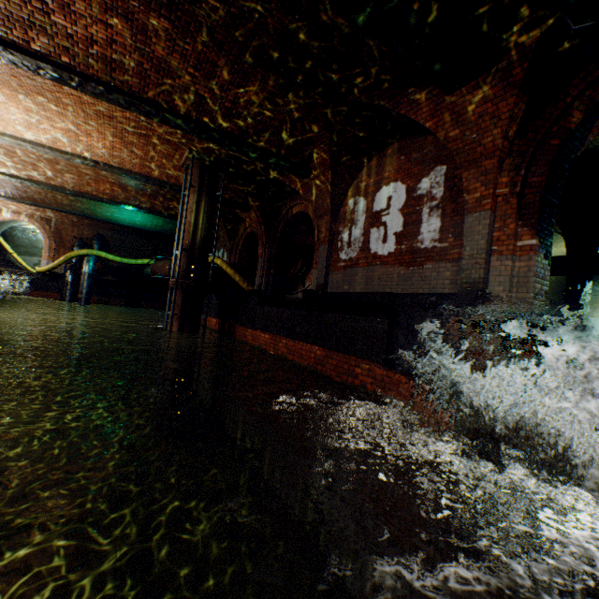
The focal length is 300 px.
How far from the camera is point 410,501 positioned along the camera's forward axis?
402 cm

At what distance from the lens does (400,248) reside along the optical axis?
296 inches

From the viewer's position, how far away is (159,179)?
38.2 feet

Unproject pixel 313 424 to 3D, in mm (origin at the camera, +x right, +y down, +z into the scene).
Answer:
(273, 2511, 6020)

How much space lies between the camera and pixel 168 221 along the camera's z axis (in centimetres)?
1947

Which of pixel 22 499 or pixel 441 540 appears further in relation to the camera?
pixel 22 499

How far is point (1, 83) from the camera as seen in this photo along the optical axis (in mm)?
7516

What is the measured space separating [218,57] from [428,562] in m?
8.93

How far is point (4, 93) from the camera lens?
7.89m

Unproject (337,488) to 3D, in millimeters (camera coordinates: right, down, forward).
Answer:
(660, 3286, 5219)

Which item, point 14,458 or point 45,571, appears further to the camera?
point 14,458

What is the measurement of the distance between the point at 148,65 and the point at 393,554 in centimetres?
965

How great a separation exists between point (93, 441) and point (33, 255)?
27412mm

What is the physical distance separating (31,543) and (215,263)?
1258cm

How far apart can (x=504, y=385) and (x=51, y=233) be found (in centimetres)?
2760

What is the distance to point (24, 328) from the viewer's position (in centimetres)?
1925

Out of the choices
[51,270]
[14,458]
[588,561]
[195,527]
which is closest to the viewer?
[588,561]

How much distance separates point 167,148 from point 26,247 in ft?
92.8

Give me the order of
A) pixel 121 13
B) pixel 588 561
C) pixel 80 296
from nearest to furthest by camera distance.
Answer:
pixel 588 561 < pixel 121 13 < pixel 80 296

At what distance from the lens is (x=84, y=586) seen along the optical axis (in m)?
5.35

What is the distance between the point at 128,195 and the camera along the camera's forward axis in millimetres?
14680

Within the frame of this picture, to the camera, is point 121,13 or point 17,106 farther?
point 17,106

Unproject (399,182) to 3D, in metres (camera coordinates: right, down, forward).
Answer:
(2.60, -3.04, 7.81)
